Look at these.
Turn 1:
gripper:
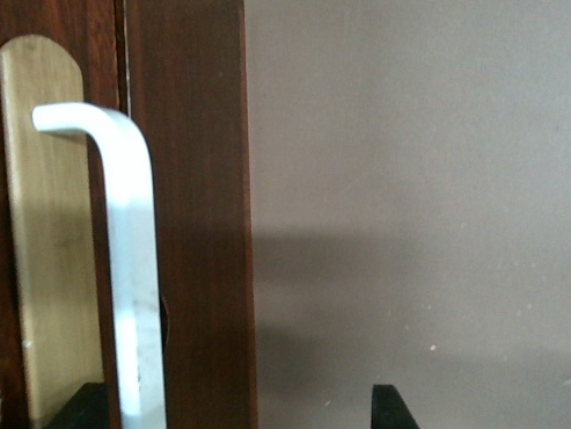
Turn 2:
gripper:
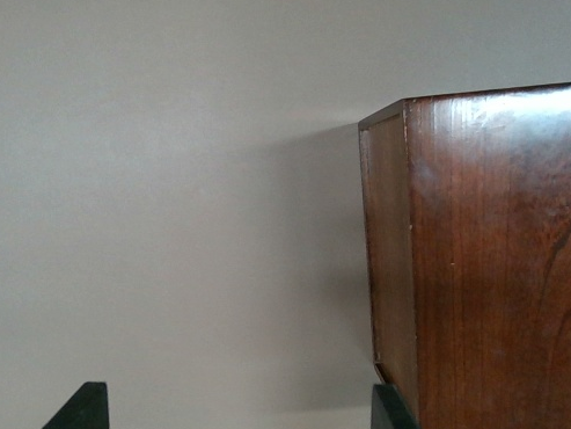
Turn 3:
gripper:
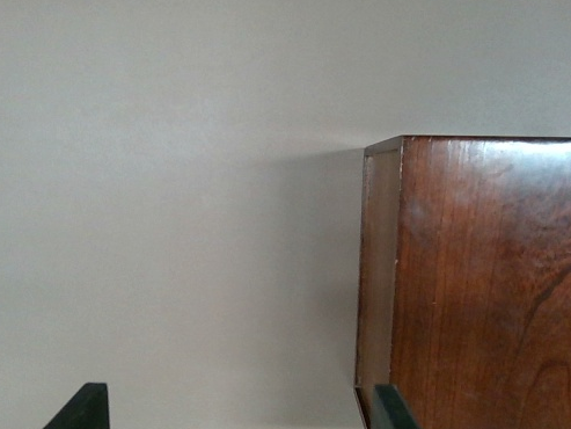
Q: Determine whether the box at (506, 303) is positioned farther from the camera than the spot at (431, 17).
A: No
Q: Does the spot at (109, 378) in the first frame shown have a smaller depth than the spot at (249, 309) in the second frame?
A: Yes
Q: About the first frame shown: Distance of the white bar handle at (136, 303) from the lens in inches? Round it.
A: 5in
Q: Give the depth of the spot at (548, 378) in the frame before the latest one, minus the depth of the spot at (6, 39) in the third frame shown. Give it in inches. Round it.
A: -7in
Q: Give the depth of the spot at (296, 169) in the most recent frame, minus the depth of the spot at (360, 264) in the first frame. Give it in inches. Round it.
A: 14in
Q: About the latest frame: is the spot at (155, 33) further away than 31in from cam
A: No
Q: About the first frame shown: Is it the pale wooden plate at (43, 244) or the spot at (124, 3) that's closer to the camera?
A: The pale wooden plate at (43, 244)
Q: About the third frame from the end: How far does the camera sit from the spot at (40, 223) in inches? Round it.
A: 5in
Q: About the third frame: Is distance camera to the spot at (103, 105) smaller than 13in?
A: No
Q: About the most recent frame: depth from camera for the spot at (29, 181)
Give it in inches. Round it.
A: 24in
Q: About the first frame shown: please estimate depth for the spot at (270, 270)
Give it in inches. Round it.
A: 11in
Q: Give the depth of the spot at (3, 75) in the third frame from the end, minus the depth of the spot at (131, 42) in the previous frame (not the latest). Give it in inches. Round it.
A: -18in
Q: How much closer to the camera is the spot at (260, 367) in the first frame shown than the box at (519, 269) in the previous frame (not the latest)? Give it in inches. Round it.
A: 5in
